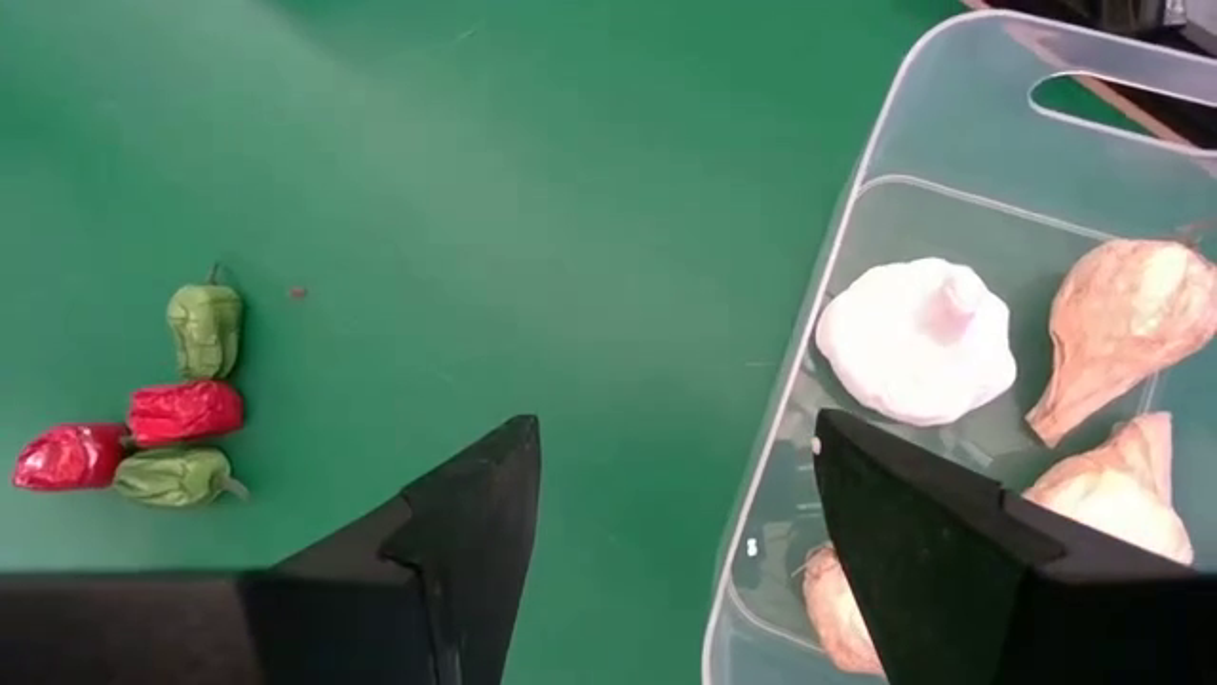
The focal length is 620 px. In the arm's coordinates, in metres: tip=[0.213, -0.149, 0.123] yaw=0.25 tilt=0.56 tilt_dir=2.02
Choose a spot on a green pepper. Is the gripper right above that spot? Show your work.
Green pepper: pixel (175, 476)
Where the gripper would land: (675, 449)
Offset right in the picture ≈ -0.180 m
Offset up in the picture ≈ -0.010 m
Picture right, in the arm's axes = (cos(yaw), sin(yaw)) = (cos(0.25), sin(0.25)) = (0.969, 0.247)
Picture up, in the arm's axes = (-sin(yaw), cos(yaw)) = (-0.247, 0.969)
Move = offset right × picture right + offset up × picture up = -0.180 × (0.969, 0.247) + (-0.010) × (-0.247, 0.969) = (-0.172, -0.054) m
Target = tip + move = (0.213, -0.149) + (-0.172, -0.054) = (0.041, -0.203) m
Length of the move = √((-0.172)² + (-0.054)²) = 0.180 m
Lined up (within 0.02 m)? 0.180 ≥ 0.02, so no
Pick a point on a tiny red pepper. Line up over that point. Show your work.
Tiny red pepper: pixel (183, 411)
Where the gripper would land: (675, 449)
Offset right in the picture ≈ -0.178 m
Offset up in the picture ≈ 0.013 m
Picture right, in the arm's axes = (cos(yaw), sin(yaw)) = (cos(0.25), sin(0.25)) = (0.969, 0.247)
Picture up, in the arm's axes = (-sin(yaw), cos(yaw)) = (-0.247, 0.969)
Move = offset right × picture right + offset up × picture up = -0.178 × (0.969, 0.247) + 0.013 × (-0.247, 0.969) = (-0.176, -0.031) m
Target = tip + move = (0.213, -0.149) + (-0.176, -0.031) = (0.037, -0.180) m
Length of the move = √((-0.176)² + (-0.031)²) = 0.179 m
Already lined up (within 0.02 m)? 0.179 ≥ 0.02, so no
